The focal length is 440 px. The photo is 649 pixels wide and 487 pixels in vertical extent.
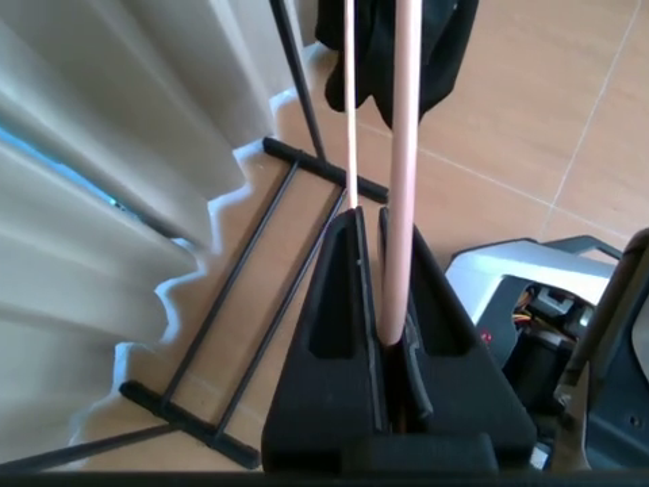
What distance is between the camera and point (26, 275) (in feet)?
2.365

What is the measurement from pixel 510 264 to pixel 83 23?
32.91 inches

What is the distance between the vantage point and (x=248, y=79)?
101.4 cm

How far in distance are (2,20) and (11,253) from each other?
332mm

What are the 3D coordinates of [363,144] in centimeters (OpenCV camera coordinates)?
(11.3, -29.1, 128.3)

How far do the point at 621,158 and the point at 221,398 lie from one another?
49.40 inches

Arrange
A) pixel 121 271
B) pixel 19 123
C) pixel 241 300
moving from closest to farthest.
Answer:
pixel 19 123 < pixel 121 271 < pixel 241 300

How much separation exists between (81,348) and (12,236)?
416 mm

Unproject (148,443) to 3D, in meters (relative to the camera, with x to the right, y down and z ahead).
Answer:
(-0.452, 0.512, 1.133)

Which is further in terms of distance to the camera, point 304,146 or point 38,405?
point 304,146

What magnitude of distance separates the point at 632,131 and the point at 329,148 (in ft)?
2.798

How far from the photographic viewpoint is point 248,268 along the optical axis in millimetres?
1226

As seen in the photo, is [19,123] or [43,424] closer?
[19,123]

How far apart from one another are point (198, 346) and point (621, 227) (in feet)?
3.808

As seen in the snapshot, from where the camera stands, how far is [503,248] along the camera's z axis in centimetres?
89.7

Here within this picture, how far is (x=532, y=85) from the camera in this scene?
4.175 ft

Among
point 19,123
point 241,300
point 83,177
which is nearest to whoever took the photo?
point 19,123

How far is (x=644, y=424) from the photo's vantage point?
0.893 ft

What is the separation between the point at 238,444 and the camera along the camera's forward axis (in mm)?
1095

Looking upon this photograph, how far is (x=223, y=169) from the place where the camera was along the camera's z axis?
1.140m

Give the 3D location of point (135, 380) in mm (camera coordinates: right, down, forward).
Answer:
(-501, 365, 1178)

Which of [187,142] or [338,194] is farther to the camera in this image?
[338,194]

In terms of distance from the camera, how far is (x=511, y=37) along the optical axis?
1.325 m
